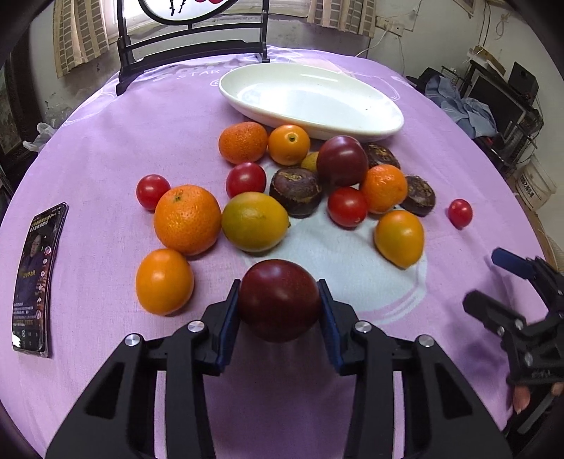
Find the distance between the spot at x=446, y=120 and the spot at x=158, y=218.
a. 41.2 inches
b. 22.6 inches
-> b
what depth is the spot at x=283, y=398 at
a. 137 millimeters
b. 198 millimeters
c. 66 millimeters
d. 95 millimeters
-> d
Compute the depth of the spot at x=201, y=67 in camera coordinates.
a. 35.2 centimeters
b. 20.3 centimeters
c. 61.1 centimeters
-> a
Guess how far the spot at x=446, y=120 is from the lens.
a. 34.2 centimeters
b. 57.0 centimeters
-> a
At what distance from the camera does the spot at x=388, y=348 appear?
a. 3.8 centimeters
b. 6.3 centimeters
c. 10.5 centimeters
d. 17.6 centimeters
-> b
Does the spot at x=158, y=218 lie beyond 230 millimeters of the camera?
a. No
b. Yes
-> a
